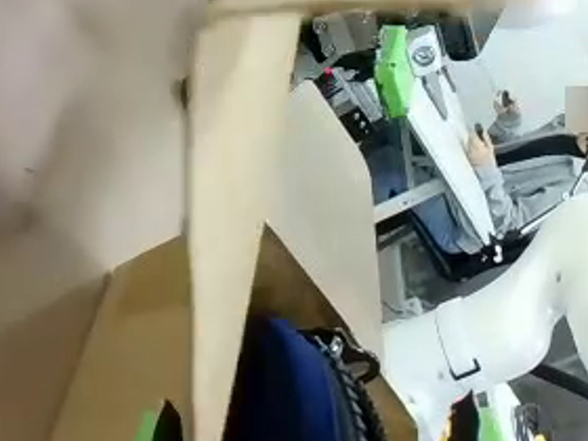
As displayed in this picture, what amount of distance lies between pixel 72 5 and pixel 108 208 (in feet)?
0.460

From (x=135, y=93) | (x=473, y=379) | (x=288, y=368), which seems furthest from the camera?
(x=473, y=379)

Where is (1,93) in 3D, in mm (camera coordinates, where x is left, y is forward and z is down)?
(144, 351, -62)

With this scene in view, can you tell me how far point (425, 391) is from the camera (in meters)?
0.826

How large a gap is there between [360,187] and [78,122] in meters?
0.455

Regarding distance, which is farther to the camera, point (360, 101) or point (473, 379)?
point (360, 101)

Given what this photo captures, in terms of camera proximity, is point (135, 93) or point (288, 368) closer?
point (288, 368)

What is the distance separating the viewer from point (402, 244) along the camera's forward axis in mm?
2535

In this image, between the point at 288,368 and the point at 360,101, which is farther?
the point at 360,101

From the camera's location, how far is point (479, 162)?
222.1 centimetres

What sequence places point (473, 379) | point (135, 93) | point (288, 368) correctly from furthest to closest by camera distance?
point (473, 379) → point (135, 93) → point (288, 368)

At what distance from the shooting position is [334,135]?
815 millimetres

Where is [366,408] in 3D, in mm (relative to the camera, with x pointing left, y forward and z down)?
(-31, 315, 80)

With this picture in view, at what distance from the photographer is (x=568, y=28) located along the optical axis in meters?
3.285

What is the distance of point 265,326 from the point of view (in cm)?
32.8

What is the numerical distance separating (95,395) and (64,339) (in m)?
0.038

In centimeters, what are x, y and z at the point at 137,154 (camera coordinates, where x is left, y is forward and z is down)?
(9.3, 44.3, -3.9)

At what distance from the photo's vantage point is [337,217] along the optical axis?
71.5 cm

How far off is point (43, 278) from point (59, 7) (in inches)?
7.37

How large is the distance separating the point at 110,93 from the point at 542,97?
3.406m

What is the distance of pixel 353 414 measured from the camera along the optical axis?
30.3cm

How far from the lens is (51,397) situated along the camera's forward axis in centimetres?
30.3
